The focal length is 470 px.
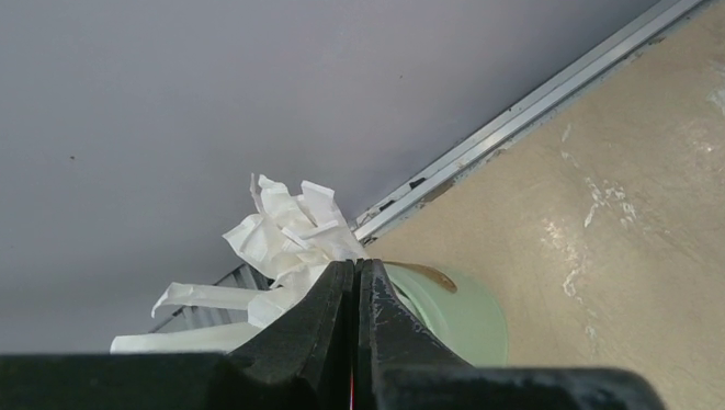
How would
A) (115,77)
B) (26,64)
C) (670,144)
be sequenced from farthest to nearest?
1. (670,144)
2. (115,77)
3. (26,64)

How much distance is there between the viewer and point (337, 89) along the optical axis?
289mm

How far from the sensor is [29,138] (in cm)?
21.9

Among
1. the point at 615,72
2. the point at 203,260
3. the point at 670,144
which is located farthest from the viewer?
the point at 203,260

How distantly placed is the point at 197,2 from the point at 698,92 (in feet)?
1.039

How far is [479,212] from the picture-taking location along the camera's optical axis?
1.189 feet

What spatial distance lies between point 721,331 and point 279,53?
310mm

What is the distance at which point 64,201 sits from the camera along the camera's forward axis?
0.265m

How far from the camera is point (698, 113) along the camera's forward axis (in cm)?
30.4

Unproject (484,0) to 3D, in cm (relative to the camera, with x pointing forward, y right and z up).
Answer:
(27.8, 7.4, 12.4)

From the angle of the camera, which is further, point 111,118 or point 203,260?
point 203,260

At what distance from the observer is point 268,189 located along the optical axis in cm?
17.3

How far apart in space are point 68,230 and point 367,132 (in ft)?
0.665

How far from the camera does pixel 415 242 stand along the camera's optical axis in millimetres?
383

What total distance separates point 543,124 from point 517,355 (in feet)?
0.563

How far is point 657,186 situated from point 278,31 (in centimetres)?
26.4

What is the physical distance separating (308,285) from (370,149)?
0.215 m

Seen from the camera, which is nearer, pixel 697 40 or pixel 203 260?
pixel 697 40

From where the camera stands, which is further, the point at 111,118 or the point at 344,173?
the point at 344,173

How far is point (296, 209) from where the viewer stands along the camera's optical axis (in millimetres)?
167

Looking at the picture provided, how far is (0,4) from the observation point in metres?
0.166

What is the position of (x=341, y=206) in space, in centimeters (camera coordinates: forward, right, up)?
(43.2, -1.8, -0.1)

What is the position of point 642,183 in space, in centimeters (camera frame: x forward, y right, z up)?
(31.3, 19.2, 1.5)
